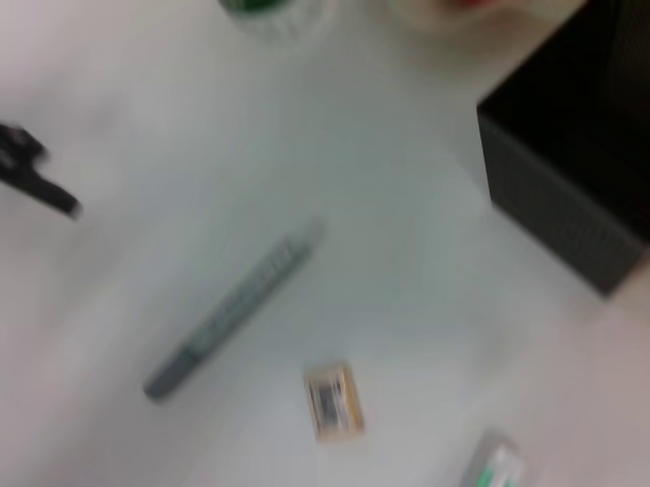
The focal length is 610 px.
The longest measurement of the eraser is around 3.5 cm.
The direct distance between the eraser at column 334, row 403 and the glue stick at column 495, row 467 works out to 7.7 cm.
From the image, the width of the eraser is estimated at 2.4 cm.
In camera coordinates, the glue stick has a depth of 27.3 cm.
